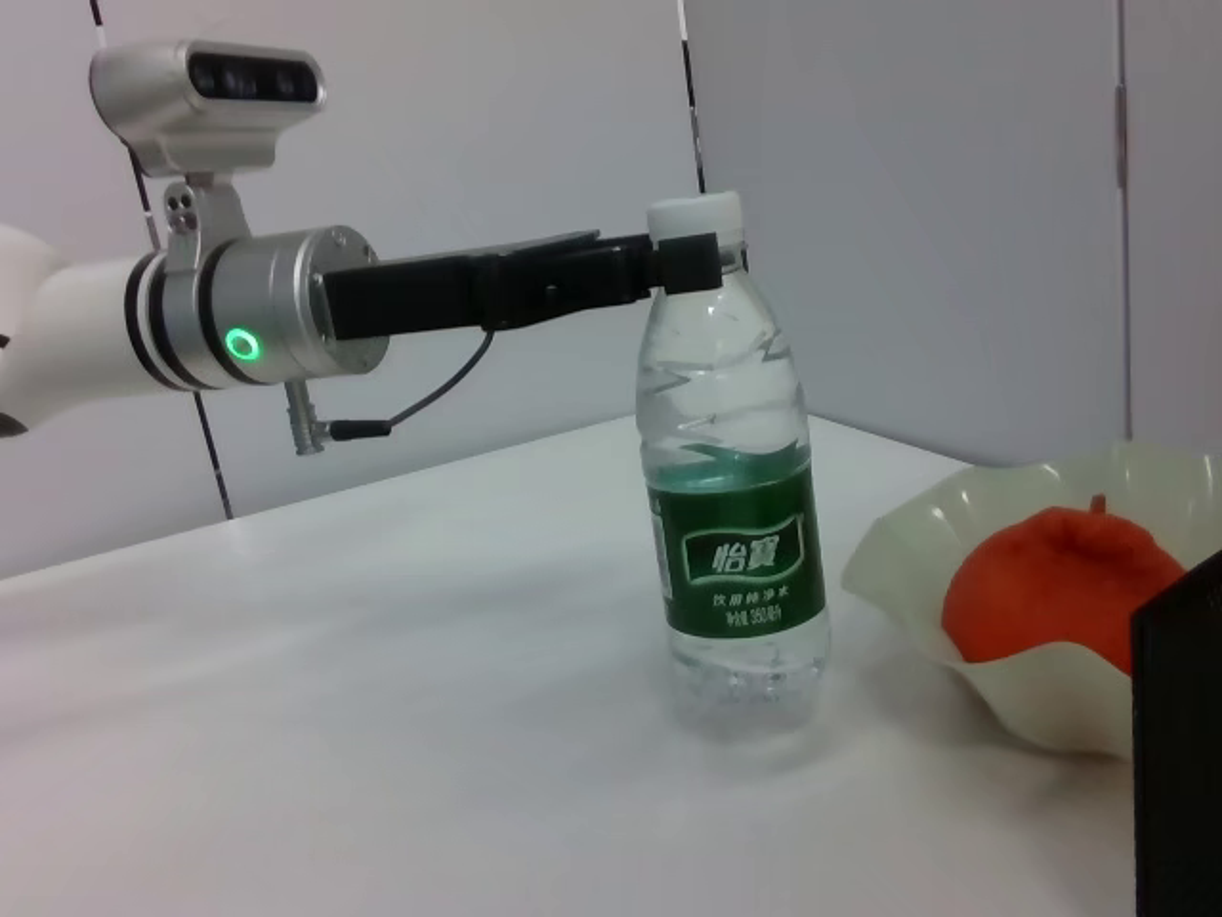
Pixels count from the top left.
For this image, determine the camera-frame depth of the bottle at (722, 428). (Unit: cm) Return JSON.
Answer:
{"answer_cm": 38.7}
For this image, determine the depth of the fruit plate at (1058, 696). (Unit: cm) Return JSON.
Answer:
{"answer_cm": 36.8}
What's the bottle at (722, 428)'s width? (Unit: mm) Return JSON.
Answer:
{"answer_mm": 57}
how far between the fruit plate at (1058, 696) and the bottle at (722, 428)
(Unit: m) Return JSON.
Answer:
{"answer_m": 0.136}
